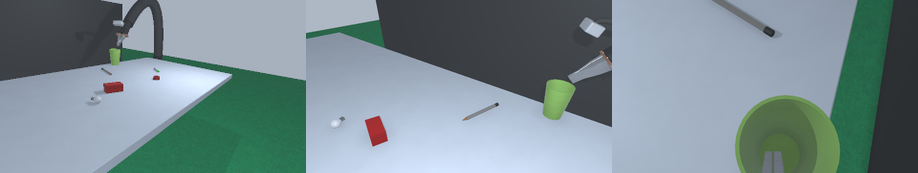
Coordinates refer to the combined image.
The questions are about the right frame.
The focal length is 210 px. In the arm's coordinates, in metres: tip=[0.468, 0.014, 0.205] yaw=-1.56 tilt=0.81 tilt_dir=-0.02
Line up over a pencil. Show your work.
Pencil: at (745, 17)
Spot straight below the gripper: (770, 168)
Gap right in the image: about -0.035 m
Gap up in the image: about 0.205 m
Image right, in the arm's axes = (cos(yaw), sin(yaw)) = (cos(-1.56), sin(-1.56)) = (0.011, -1.000)
Image up, in the arm's axes = (-sin(yaw), cos(yaw)) = (1.000, 0.011)
Move = gap right * image right + gap up * image up = -0.035 * (0.011, -1.000) + 0.205 * (1.000, 0.011) = (0.205, 0.037) m
New position = tip + move = (0.468, 0.014) + (0.205, 0.037) = (0.673, 0.051) m
Distance to move = sqrt(0.205^2 + 0.037^2) = 0.208 m
Lined up before the move (within 0.02 m)? 0.208 >= 0.02, so no
